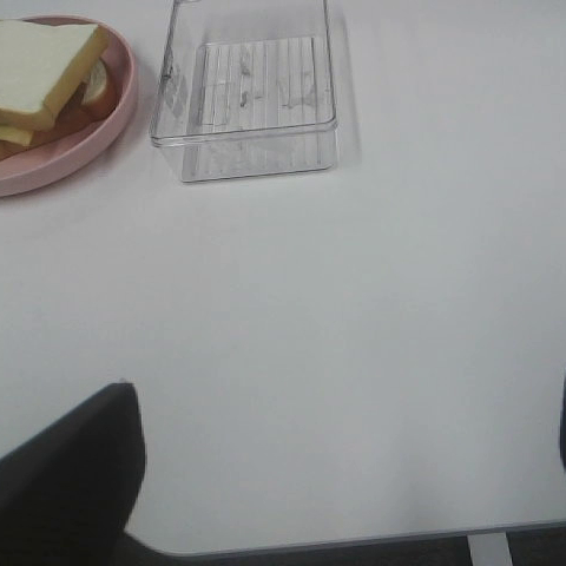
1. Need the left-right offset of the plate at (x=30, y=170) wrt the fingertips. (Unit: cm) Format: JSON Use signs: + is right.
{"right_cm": -22.0}
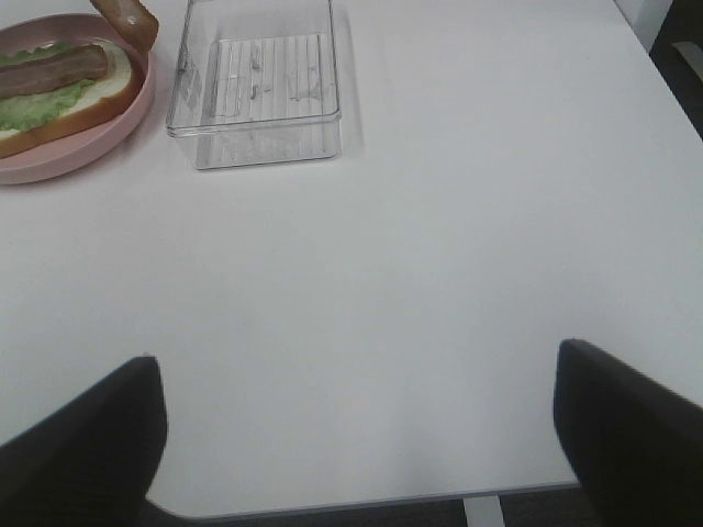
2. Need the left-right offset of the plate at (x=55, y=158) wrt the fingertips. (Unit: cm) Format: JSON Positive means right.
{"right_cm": -22.3}
